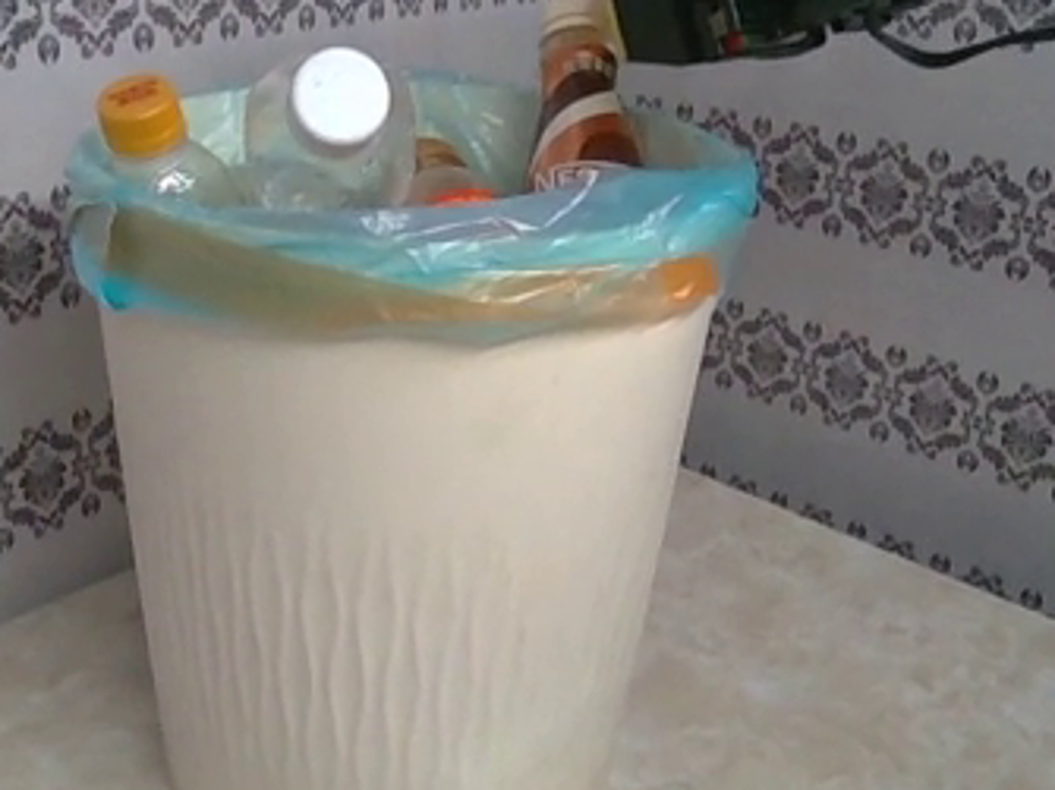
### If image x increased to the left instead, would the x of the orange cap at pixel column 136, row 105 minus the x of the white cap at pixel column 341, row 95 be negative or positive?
positive

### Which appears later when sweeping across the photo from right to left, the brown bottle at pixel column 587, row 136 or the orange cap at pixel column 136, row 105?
the orange cap

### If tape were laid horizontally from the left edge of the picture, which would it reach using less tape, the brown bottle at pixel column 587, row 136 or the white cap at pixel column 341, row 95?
the white cap

